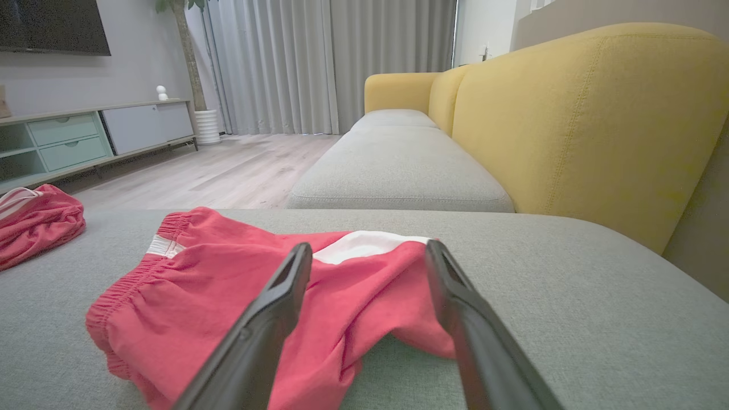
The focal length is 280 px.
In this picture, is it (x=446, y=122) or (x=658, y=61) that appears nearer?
(x=658, y=61)

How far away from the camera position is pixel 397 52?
10.565ft

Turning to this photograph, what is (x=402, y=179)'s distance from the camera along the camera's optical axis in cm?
69.7

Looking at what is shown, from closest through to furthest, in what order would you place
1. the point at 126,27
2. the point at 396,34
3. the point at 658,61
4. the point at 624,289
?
1. the point at 624,289
2. the point at 658,61
3. the point at 126,27
4. the point at 396,34

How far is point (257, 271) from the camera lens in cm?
22.2

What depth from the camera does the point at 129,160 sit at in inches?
99.64

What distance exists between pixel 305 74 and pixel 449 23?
5.717 feet

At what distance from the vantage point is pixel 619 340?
22.6 cm

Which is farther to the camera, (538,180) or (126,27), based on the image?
(126,27)

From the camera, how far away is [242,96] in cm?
359.4

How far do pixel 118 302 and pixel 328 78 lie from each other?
3692 millimetres

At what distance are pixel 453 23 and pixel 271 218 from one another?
3.62 meters

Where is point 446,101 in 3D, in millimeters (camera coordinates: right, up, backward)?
(475, 739, -1634)

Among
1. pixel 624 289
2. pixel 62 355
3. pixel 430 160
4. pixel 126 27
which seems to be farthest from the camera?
pixel 126 27

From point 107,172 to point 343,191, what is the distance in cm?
256.3

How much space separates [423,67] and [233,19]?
7.570 ft

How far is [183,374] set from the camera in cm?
16.0

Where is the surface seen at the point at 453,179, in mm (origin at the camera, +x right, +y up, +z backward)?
(218, 121, -697)

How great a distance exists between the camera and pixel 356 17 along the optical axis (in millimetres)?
3119

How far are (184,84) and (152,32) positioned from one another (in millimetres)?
539

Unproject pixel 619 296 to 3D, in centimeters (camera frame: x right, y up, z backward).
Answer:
(25.6, -6.9, -27.4)

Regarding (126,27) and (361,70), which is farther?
(361,70)

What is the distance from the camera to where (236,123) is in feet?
12.24
